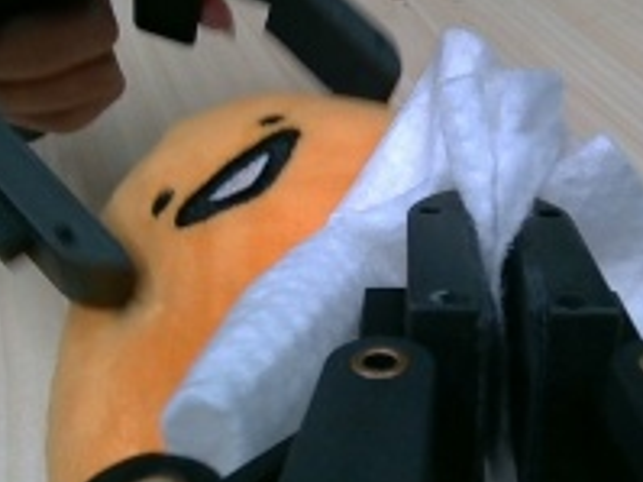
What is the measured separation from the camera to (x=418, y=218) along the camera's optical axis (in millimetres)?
92

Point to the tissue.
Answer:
(489, 150)

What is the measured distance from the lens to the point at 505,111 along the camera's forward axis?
0.103m

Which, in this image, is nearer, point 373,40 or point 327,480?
point 327,480

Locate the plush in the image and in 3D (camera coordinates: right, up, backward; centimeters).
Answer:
(195, 231), at (-2.0, 0.2, -11.9)

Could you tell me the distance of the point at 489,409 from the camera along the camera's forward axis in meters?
0.083

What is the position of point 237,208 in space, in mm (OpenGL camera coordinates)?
(-13, 5, -116)

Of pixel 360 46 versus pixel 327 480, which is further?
pixel 360 46

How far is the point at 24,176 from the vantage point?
131mm

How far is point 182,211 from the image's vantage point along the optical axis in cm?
12.5

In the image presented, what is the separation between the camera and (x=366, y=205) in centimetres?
10.6

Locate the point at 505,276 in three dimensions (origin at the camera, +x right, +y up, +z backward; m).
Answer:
(0.023, -0.005, -0.087)

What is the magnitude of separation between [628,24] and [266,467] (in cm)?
30.2

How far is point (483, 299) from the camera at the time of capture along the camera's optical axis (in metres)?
0.074

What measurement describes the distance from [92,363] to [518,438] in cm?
7.0

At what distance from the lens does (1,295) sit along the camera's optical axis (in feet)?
0.824

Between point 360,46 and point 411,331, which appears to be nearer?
point 411,331

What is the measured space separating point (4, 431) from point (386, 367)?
0.178 m

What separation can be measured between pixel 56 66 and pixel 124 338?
0.352ft
